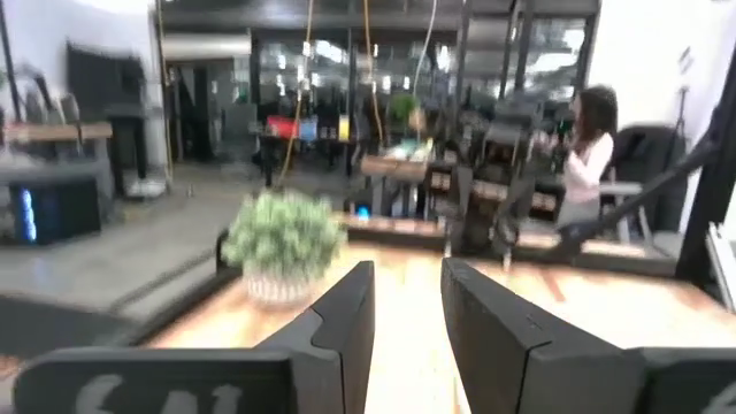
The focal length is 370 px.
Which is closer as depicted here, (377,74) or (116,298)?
(116,298)

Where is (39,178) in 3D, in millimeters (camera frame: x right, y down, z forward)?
(-2318, -224, 2572)

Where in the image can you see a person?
(587, 145)

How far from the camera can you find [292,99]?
4.516m

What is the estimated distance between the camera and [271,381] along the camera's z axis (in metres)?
0.036

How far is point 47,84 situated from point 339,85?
2742mm

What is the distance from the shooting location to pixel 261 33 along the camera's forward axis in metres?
4.361

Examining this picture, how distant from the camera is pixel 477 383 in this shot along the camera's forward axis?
7.9 centimetres

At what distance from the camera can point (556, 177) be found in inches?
19.56

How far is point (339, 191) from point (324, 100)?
47.88 inches

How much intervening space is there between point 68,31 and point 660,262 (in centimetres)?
476.6

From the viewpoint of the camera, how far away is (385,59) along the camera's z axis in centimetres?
428.7

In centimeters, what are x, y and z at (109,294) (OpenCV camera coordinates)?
(-145.8, 46.9, 205.4)

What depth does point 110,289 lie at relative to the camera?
2.114 m

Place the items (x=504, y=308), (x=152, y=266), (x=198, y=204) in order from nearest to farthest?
(x=504, y=308), (x=152, y=266), (x=198, y=204)

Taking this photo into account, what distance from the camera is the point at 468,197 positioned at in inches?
19.92

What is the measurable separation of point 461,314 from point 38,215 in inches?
133.27

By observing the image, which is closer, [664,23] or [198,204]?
[664,23]
